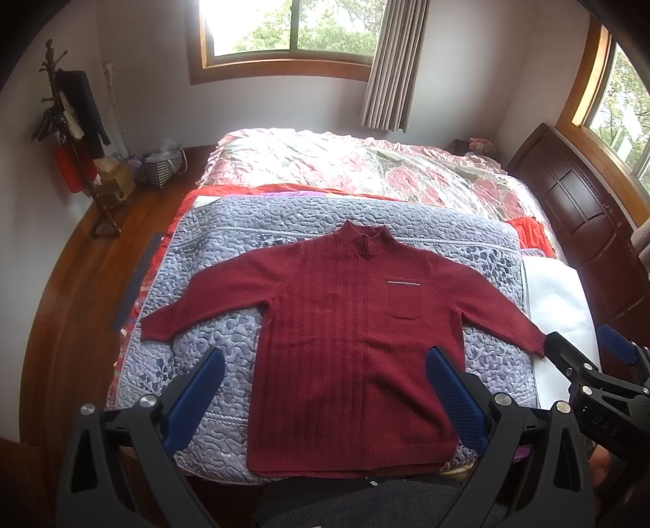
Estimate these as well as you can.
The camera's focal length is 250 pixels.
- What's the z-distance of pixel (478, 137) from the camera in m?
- 1.654m or so.
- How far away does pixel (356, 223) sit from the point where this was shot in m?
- I'd say 0.689m.
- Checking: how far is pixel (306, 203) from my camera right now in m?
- Roughly 0.730m from the viewpoint.
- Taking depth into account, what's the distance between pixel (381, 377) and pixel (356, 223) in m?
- Roughly 0.416m in a straight line.
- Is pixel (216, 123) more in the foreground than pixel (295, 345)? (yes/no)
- no
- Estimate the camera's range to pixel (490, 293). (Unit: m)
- I'd estimate 0.598m.
